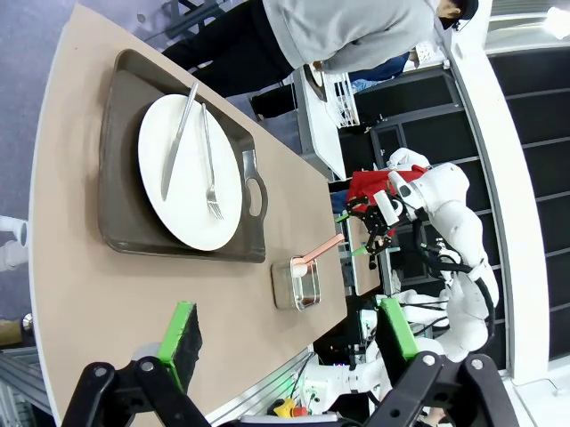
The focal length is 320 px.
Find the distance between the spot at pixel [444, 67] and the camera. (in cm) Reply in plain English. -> The camera is 437cm from the spot at pixel [444, 67].
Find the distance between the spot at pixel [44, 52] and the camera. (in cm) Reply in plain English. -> The camera is 104cm from the spot at pixel [44, 52].
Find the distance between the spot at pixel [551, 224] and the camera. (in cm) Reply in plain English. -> The camera is 333cm from the spot at pixel [551, 224].
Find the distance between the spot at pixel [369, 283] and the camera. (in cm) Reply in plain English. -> The camera is 253cm from the spot at pixel [369, 283].
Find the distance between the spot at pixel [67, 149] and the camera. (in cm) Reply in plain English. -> The camera is 30cm from the spot at pixel [67, 149].
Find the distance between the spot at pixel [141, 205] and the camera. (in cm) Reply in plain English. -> The camera is 40cm from the spot at pixel [141, 205].
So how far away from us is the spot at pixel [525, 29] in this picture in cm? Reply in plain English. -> Maybe 329cm.
